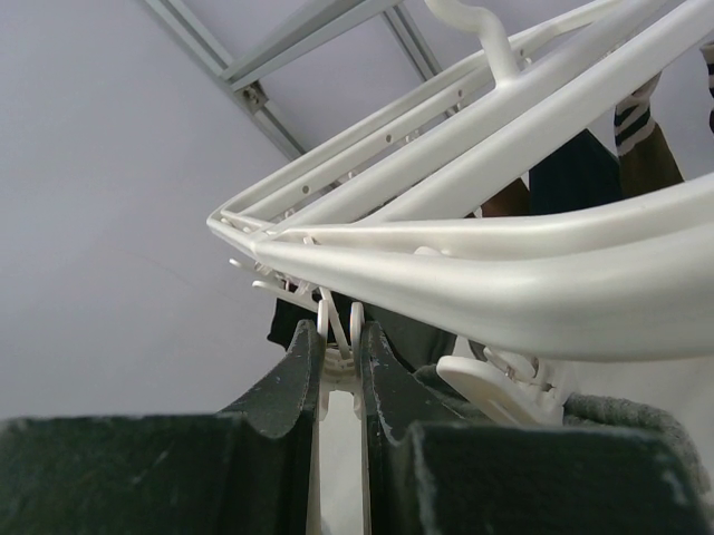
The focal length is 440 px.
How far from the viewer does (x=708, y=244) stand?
6.8 centimetres

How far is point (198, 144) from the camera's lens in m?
0.671

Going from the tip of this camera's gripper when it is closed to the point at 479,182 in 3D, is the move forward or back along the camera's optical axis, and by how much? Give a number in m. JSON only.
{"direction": "forward", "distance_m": 0.037}

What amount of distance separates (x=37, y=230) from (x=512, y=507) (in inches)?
28.94

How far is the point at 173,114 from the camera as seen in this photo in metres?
0.646

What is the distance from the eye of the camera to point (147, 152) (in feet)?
2.110

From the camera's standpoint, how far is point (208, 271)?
728mm

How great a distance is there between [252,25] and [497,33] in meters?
0.547

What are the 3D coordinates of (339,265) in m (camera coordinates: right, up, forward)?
(-0.005, 0.002, 0.130)

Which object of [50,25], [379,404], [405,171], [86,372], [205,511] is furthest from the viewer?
[86,372]

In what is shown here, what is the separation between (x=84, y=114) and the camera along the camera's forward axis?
1.962 ft

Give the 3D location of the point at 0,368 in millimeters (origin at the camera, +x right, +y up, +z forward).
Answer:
(-508, -138, 615)

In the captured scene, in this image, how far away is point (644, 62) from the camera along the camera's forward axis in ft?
0.676

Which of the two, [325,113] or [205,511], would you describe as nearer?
[205,511]

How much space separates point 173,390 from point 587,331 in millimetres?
788

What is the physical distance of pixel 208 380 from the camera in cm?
77.8

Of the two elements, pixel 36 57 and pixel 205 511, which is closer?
pixel 205 511

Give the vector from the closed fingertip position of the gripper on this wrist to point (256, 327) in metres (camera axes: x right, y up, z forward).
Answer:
(-0.180, -0.081, 0.646)

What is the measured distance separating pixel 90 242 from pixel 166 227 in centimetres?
10.6

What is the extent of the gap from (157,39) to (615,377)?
0.746 metres

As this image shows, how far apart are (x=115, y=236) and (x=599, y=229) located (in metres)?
0.700

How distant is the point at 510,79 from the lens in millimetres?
234

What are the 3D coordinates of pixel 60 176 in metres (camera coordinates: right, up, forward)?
(-0.412, 0.132, 0.601)

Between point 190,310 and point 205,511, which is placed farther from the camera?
point 190,310

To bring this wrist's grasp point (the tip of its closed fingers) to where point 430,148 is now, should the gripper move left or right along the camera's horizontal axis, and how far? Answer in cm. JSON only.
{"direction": "right", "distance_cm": 4.1}

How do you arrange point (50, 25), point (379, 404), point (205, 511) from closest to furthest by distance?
point (205, 511) < point (379, 404) < point (50, 25)

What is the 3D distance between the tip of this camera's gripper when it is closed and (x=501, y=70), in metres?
0.175
